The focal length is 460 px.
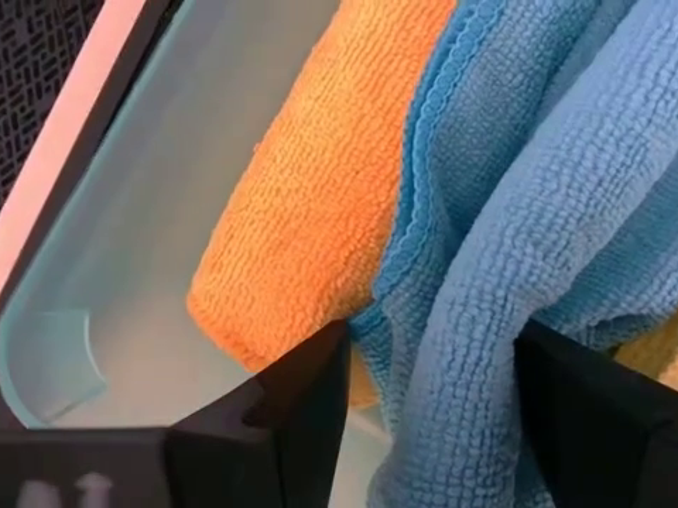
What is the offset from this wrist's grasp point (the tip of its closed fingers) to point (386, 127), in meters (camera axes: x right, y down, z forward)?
(-0.010, -0.050, 0.001)

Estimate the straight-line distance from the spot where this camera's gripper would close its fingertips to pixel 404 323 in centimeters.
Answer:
0.9

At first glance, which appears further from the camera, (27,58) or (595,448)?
(27,58)

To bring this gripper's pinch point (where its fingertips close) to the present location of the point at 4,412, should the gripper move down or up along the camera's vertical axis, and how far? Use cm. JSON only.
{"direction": "down", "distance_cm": 2.9}

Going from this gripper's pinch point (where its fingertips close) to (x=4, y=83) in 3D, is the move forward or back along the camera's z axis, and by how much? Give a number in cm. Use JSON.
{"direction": "forward", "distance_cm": 32.3}

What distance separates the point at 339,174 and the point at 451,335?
47mm

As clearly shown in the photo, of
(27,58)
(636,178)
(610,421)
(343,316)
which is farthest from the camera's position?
(27,58)

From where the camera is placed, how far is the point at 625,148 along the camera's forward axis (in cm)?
8.3

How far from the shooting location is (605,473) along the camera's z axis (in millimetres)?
63

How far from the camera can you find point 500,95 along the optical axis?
10.1 cm

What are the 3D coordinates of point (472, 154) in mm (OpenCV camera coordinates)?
(31, -23, 103)

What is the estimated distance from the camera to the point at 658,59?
0.272 feet

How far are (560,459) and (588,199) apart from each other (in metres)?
0.049

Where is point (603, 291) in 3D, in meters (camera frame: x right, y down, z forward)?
(0.059, 0.008, 0.095)

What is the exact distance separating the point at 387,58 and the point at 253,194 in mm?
46

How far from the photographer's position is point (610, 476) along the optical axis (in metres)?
0.061

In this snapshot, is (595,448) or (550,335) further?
(550,335)

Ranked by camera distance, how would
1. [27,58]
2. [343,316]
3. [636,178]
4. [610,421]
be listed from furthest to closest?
[27,58] > [343,316] > [636,178] > [610,421]

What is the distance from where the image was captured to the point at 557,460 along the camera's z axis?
0.077m

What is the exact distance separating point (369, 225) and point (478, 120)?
0.114 feet

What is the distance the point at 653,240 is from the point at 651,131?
25 millimetres

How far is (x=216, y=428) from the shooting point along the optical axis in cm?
6.0

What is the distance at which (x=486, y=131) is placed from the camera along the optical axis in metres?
0.103

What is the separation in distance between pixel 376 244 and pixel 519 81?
0.164 feet

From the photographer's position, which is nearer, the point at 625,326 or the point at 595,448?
the point at 595,448

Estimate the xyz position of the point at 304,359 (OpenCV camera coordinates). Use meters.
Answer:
(-0.006, 0.019, 0.082)

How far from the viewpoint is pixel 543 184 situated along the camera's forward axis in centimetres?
8.6
